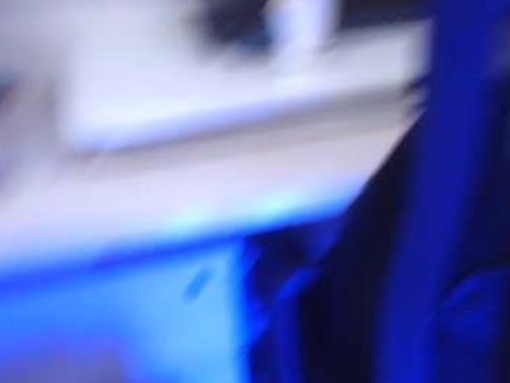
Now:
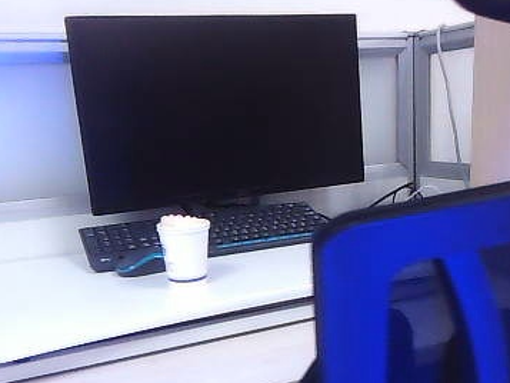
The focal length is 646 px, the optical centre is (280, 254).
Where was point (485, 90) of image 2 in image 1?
out of view
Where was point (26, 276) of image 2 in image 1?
[137, 61]
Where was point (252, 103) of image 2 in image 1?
out of view
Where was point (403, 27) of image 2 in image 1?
out of view
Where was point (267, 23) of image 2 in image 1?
out of view
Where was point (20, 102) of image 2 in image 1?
out of view
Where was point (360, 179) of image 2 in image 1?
out of view
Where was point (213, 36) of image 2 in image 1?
out of view
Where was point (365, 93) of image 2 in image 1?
out of view
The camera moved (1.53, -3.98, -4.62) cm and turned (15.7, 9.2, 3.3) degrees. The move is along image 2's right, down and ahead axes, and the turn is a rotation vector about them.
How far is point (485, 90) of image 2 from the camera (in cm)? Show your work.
Same point in image 1: out of view, so can't triangulate
Estimated depth ≈ 118.7 cm
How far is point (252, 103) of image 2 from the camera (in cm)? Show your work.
Same point in image 1: out of view, so can't triangulate
Estimated depth ≈ 124.2 cm
